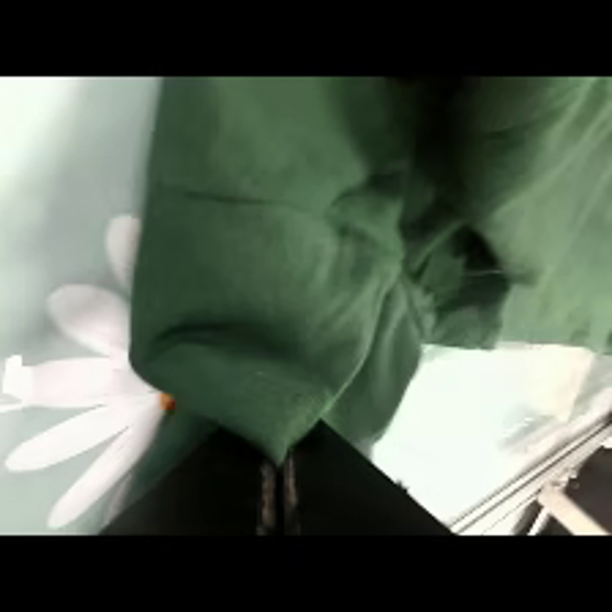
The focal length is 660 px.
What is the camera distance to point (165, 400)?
189mm

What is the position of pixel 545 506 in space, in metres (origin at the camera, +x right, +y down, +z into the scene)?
(0.249, 0.183, 0.630)

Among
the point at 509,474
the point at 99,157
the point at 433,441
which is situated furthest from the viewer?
the point at 509,474

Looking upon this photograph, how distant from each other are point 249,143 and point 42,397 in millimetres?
79

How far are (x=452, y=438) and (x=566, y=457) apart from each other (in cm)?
29.2

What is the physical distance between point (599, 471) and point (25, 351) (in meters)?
0.66

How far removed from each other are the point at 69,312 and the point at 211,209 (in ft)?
0.14

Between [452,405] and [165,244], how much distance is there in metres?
0.23

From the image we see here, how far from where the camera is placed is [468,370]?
33.9cm

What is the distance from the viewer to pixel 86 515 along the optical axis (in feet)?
0.61

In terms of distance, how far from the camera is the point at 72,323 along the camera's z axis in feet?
0.50

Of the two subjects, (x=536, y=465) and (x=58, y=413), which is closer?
(x=58, y=413)

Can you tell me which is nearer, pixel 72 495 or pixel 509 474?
pixel 72 495

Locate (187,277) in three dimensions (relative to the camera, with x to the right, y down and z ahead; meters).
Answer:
(-0.025, -0.010, 0.165)

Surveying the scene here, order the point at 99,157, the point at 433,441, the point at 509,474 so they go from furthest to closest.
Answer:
the point at 509,474 > the point at 433,441 > the point at 99,157

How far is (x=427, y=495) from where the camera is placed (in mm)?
387

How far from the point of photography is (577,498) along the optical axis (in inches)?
25.24

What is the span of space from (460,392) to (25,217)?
0.26 m

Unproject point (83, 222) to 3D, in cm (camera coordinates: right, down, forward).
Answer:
(-4.4, -2.1, 14.4)

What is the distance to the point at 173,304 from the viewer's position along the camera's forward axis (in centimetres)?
16.7

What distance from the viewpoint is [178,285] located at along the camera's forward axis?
0.543ft

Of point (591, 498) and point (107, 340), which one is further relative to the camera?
point (591, 498)

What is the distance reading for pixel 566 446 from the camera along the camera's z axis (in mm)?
588
